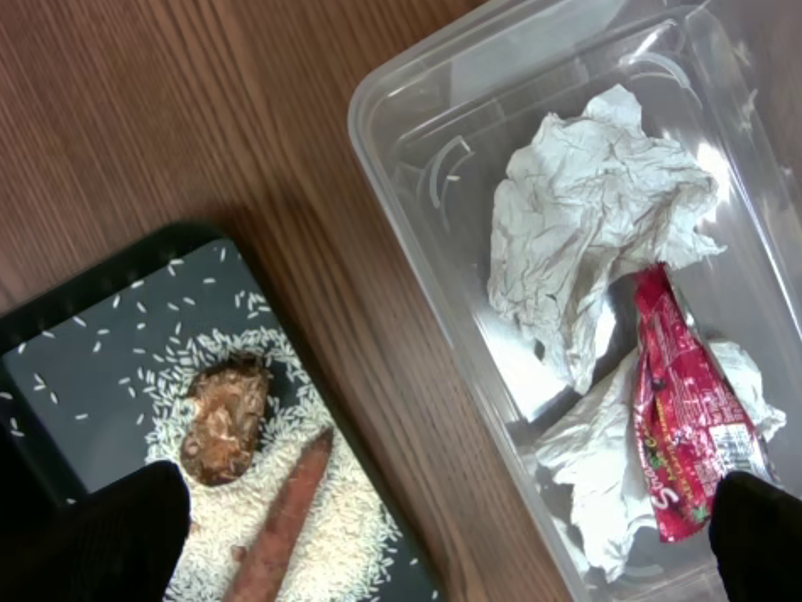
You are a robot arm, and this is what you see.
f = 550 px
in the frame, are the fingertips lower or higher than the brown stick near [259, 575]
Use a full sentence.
The fingertips are higher in the frame.
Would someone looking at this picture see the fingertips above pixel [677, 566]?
Yes.
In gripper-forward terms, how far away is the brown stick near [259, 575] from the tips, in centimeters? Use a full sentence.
The fingertips would come level with the brown stick near [259, 575] after a forward move of 12.2 cm.
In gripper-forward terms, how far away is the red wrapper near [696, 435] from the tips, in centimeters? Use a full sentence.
The fingertips would come level with the red wrapper near [696, 435] after a forward move of 14.5 cm.
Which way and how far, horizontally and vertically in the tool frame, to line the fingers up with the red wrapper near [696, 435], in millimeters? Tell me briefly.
You'd move 122 mm right and 109 mm down.
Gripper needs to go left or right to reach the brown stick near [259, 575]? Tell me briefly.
The brown stick near [259, 575] lies to the gripper's left.
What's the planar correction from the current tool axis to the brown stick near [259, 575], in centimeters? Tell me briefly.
Shift 10.0 cm left and 18.4 cm down.
